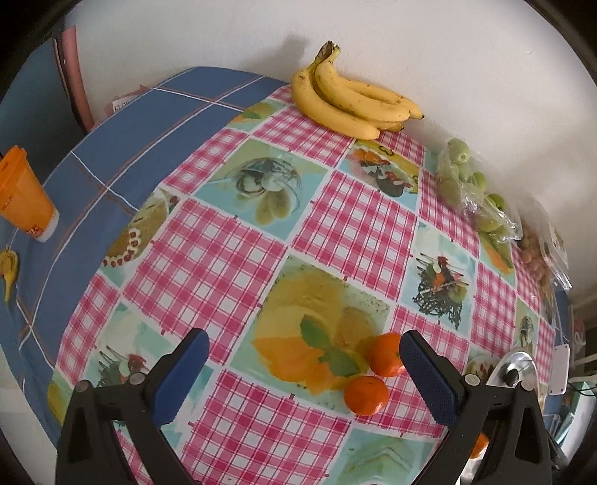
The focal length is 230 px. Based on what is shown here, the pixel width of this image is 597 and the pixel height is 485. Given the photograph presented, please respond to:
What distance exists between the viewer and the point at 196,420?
0.142 meters

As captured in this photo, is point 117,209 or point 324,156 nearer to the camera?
point 117,209

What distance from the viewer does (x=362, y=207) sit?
0.833 feet

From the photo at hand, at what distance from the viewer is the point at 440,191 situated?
0.934 feet

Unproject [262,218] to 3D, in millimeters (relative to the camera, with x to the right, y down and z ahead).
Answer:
(-40, -44, 224)

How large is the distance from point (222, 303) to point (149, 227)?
11.5cm

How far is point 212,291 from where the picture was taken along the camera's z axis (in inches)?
7.44

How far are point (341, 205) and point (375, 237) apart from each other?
0.174ft

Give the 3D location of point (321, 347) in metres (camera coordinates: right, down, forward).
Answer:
(0.017, 0.074, 0.188)

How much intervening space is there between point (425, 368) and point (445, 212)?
0.286m

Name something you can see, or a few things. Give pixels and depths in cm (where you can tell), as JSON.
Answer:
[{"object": "orange cup", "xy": [22, 198]}, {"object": "blue cloth", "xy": [86, 179]}, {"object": "worktop", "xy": [231, 261], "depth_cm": 20.3}]

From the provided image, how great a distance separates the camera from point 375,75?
0.279 m

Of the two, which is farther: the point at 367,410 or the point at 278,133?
the point at 278,133

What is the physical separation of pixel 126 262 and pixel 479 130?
555mm

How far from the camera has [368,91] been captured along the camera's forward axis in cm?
27.5

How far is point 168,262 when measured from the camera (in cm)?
19.0

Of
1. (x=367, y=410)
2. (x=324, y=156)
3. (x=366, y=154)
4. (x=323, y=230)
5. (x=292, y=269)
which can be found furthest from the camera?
(x=366, y=154)

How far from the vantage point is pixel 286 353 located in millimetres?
181
